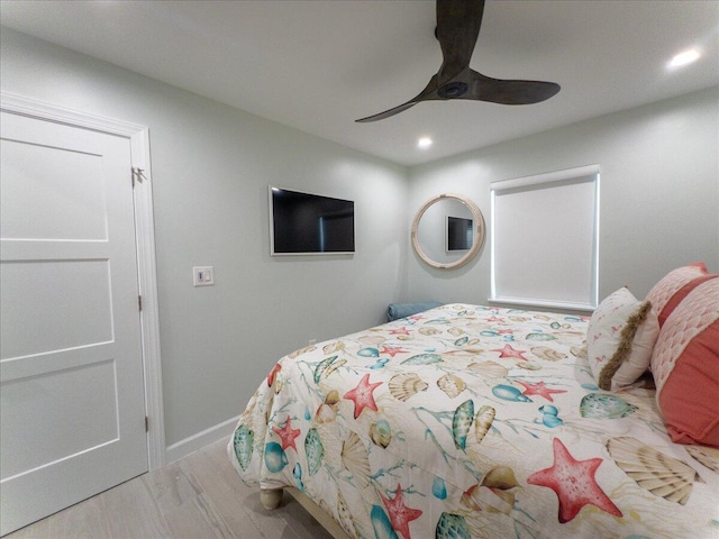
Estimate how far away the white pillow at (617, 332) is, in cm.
95.2
